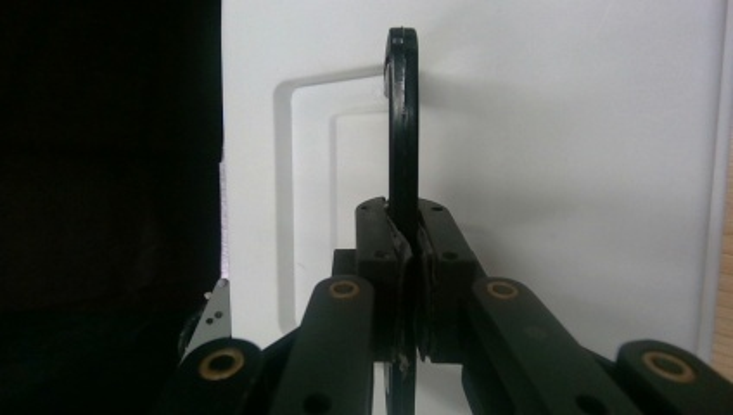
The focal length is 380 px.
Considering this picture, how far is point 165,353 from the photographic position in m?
1.053

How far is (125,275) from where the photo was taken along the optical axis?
3.093 ft

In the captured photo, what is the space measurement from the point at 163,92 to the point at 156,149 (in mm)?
139

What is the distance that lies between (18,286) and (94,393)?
0.338 metres

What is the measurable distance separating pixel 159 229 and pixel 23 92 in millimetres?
396

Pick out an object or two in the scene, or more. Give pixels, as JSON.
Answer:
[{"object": "raised black handle", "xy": [401, 121]}]

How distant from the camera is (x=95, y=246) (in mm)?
885

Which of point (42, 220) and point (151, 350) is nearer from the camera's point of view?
point (42, 220)

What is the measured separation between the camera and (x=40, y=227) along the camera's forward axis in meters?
0.803

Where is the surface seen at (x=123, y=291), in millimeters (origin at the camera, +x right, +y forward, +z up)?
(-615, 947, -214)

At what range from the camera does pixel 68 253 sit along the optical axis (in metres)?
0.847

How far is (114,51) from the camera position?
32.06 inches

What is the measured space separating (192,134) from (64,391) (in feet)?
2.259

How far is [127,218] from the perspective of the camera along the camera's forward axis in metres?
0.919

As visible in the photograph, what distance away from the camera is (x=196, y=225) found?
1.029 metres

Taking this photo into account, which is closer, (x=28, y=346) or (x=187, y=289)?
(x=28, y=346)

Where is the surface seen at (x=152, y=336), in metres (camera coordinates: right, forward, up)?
(-0.582, 1.022, -0.354)
